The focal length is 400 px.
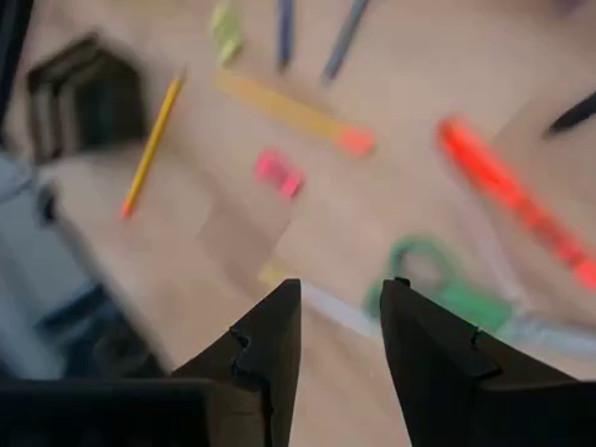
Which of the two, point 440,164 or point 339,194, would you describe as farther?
point 339,194

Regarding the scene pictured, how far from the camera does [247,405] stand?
47 millimetres

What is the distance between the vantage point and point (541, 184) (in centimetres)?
24.2

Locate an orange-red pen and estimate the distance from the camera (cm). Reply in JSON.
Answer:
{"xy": [514, 198], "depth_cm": 24.9}

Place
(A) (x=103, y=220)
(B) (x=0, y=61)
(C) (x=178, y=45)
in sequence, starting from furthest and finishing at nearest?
(B) (x=0, y=61)
(A) (x=103, y=220)
(C) (x=178, y=45)

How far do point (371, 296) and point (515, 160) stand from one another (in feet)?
0.46

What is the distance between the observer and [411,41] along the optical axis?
0.28m

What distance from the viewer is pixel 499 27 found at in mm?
248

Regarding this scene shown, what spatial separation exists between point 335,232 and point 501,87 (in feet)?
0.50

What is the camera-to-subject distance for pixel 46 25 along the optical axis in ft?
1.75

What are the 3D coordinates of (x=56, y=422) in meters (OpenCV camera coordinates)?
(-0.021, 0.018, 0.036)

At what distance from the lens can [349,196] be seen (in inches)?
12.39

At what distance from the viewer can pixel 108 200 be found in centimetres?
49.1

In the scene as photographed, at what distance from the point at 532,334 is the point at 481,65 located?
0.17 meters

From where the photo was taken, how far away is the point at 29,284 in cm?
62.2

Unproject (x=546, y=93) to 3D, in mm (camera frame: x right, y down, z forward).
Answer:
(149, -78, 237)

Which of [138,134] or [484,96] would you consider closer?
[484,96]

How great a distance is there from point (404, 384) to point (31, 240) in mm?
667
